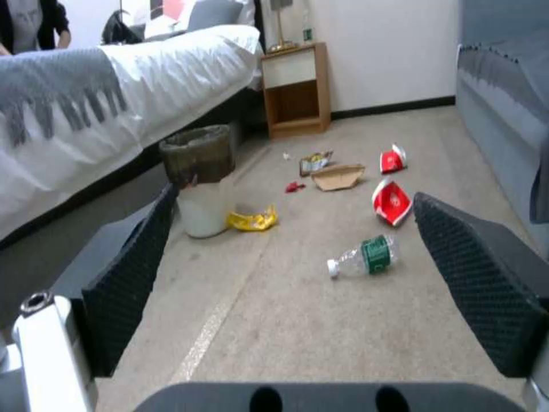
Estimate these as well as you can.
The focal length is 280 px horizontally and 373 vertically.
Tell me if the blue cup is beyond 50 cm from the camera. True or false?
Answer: I can't spot any blue cup.
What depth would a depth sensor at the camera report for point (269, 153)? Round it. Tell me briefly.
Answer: Estimated at 171 cm.
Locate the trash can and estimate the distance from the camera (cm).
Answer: (200, 178), 90 cm
